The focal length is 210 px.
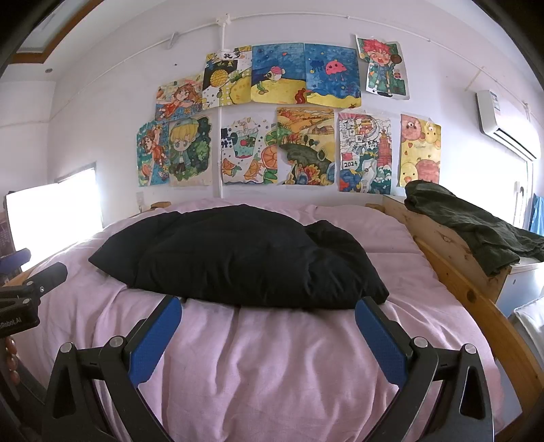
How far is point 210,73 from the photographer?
0.750 metres

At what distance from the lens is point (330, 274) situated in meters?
0.276

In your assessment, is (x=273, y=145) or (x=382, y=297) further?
(x=273, y=145)

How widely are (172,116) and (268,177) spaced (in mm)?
604

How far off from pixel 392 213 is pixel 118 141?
1.527 m

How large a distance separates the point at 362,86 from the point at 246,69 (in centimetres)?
53.8

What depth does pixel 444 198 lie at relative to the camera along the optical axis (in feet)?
1.633

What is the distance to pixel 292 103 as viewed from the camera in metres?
0.779

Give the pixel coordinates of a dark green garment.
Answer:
[476,224]

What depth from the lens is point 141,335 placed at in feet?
0.226

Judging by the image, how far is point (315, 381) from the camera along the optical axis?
17.2 centimetres

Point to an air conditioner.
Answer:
(503, 119)

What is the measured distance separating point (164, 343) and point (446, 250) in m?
0.565

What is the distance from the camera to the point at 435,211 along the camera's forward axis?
1.594 feet

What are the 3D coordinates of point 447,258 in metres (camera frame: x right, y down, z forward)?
(0.424, 0.057, 0.364)

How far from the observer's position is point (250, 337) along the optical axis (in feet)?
0.785

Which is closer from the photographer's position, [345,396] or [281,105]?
[345,396]

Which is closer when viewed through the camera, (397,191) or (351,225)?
(351,225)

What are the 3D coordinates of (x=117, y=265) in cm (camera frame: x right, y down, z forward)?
(-27.3, 5.4, 29.5)
